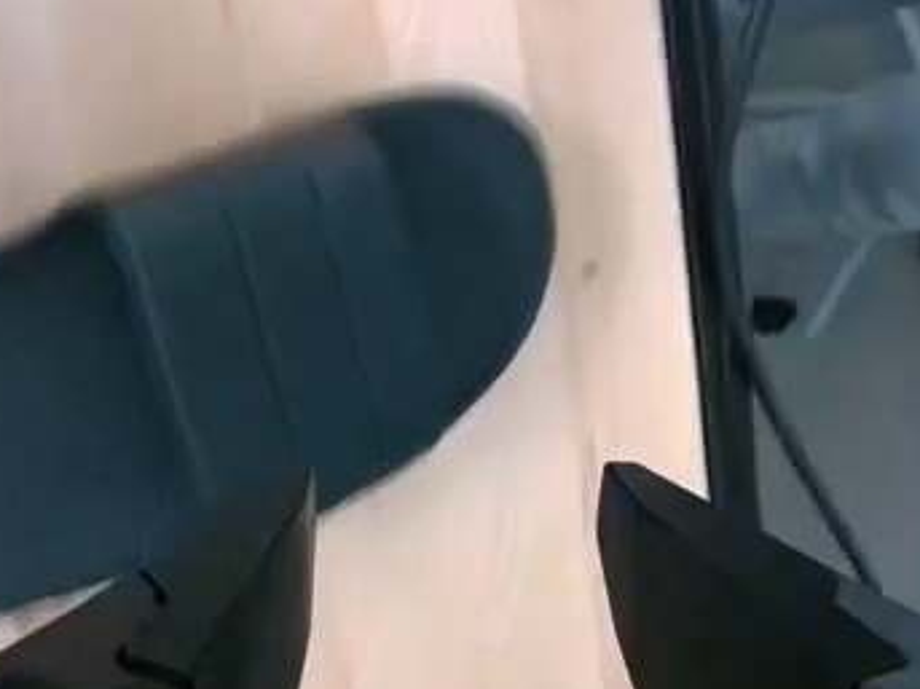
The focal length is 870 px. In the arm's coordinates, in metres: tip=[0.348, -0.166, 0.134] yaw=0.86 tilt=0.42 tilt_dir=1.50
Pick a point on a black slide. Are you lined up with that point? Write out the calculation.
Black slide: at (248, 323)
Spot straight below the gripper: (300, 402)
Error right in the picture ≈ -0.011 m
Error up in the picture ≈ 0.018 m
Picture right, in the arm's axes = (cos(yaw), sin(yaw)) = (cos(0.86), sin(0.86)) = (0.652, 0.758)
Picture up, in the arm's axes = (-sin(yaw), cos(yaw)) = (-0.758, 0.652)
Move = error right × picture right + error up × picture up = -0.011 × (0.652, 0.758) + 0.018 × (-0.758, 0.652) = (-0.021, 0.003) m
Target = tip + move = (0.348, -0.166) + (-0.021, 0.003) = (0.327, -0.163) m
Length of the move = √((-0.021)² + 0.003²) = 0.021 m
Lined up (within 0.02 m)? 0.021 ≥ 0.02, so no
